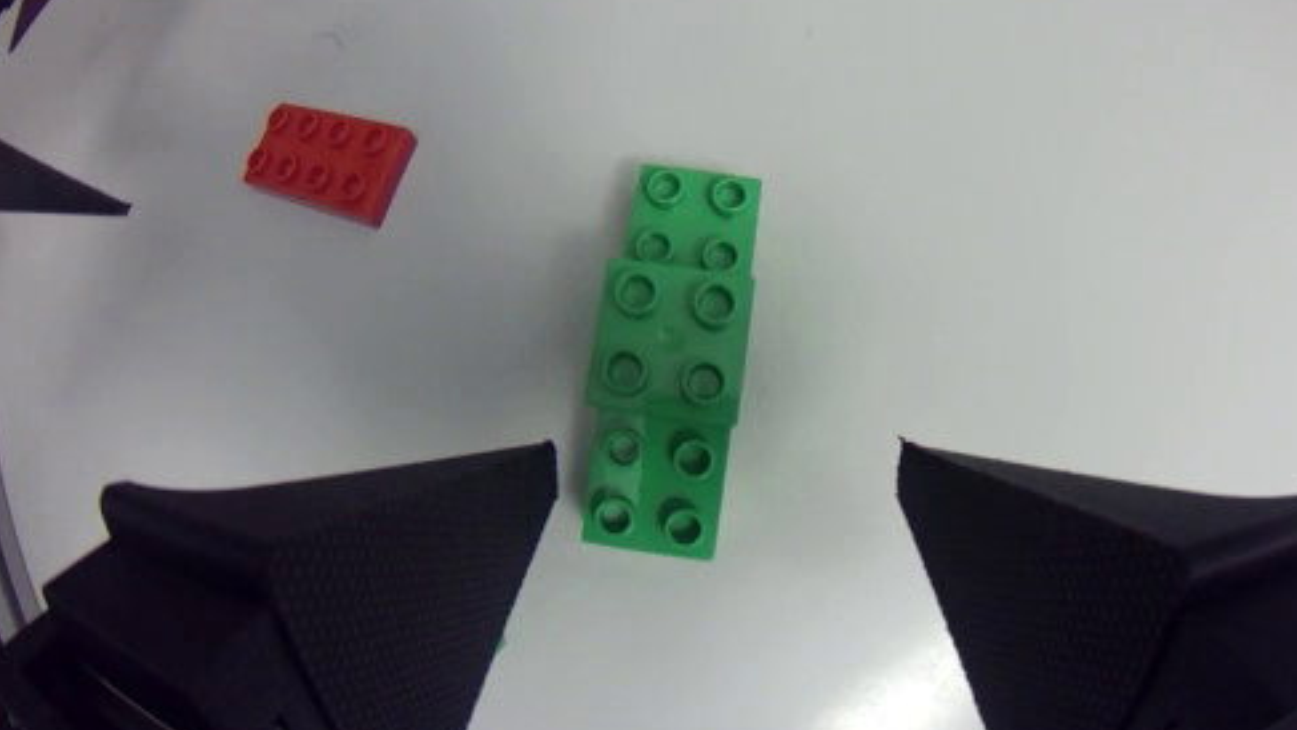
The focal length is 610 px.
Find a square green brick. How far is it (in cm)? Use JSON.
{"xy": [667, 371], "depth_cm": 12.2}
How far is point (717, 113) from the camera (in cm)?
17.8
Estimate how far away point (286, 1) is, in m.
0.183
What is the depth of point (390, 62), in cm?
17.7
